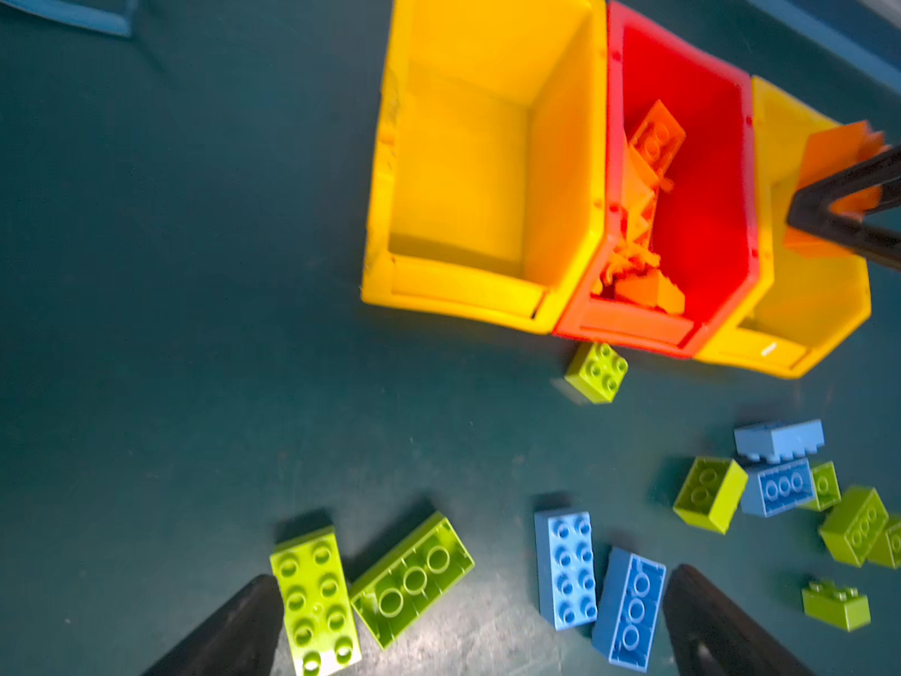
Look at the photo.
[request] Which of the lime green lego at (420,569) or the small green brick at (852,526) could be slid left, as the camera sees it, without getting any closer to the other?
A: the lime green lego B: the small green brick
[reply] A
[request] From the camera's view, if a tape measure were pulled out from the gripper to reach the small green brick at (852,526), which way would it extend, right or left?
A: left B: right
[reply] B
[request] After exchanging the two side halves of this picture, would the left half contain the small green lego at (713,487)?
A: no B: yes
[reply] B
[request] If this were one lens of a stereo pair, which would show the larger disparity between left and right images: the small green brick at (852,526) or the lime green lego at (420,569)?
A: the small green brick B: the lime green lego
[reply] B
[request] Which appears later when sweeping across the photo from right to left, the lime green lego at (420,569) or the small green lego at (713,487)?
A: the small green lego B: the lime green lego
[reply] B
[request] If I flick the red container at (706,217) sideways toward whichever left-or-right border of the image is closest, does it go right or left?
A: left B: right
[reply] B
